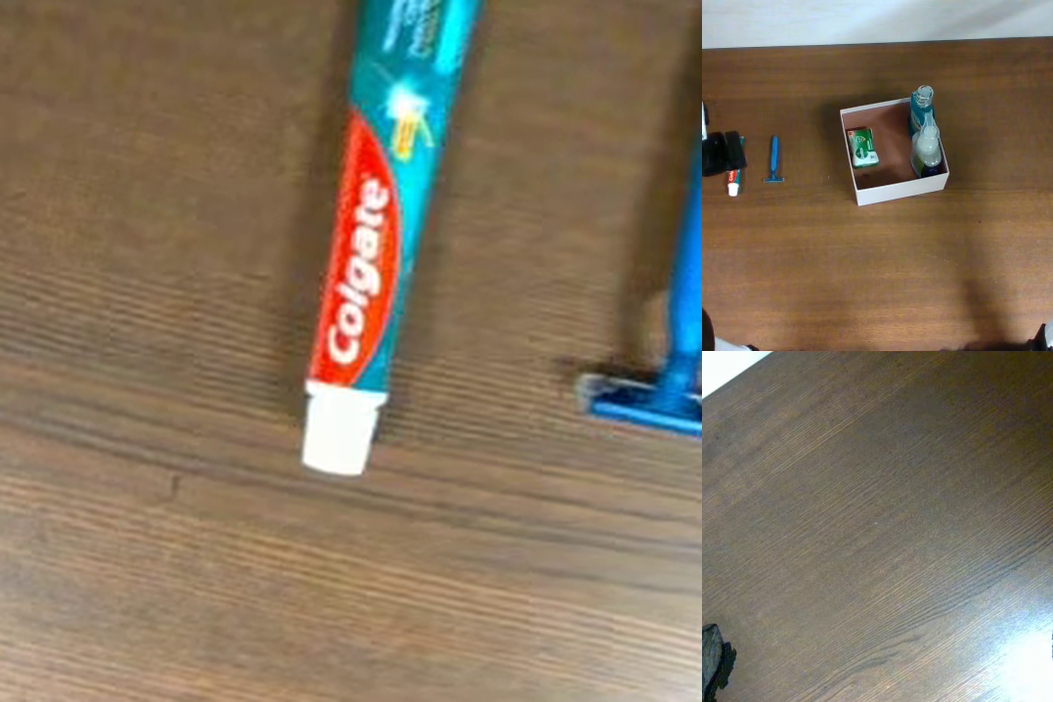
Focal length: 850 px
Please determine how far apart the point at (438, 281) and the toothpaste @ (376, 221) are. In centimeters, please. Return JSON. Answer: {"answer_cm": 3.2}
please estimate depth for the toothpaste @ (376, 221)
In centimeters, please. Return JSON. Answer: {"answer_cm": 21.6}
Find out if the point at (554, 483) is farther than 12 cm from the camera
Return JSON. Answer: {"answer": true}
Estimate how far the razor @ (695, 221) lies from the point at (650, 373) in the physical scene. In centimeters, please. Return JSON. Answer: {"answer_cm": 4.5}
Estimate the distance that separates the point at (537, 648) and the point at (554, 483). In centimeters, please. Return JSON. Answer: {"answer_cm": 4.9}
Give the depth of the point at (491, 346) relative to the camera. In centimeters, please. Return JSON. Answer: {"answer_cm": 24.0}
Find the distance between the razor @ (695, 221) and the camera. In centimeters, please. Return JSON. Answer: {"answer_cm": 22.2}
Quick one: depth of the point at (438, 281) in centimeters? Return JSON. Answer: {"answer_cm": 23.8}
